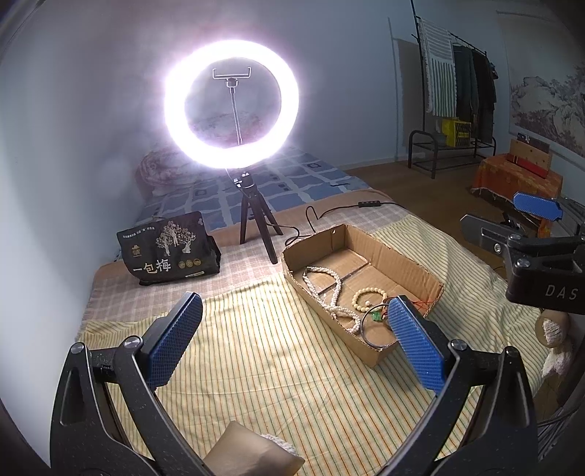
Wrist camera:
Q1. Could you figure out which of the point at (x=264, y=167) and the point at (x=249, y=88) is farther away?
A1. point at (x=264, y=167)

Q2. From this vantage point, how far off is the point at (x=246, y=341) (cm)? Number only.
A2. 33.2

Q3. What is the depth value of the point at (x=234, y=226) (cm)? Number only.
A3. 65.3

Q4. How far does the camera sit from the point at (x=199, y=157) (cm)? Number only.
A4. 37.5

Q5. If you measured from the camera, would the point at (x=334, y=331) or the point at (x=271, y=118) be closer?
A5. point at (x=334, y=331)

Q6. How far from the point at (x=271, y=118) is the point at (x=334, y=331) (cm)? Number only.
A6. 40.5

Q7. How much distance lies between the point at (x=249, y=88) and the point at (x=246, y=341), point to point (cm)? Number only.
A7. 45.5

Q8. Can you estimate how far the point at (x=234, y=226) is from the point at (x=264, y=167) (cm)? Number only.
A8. 65.2

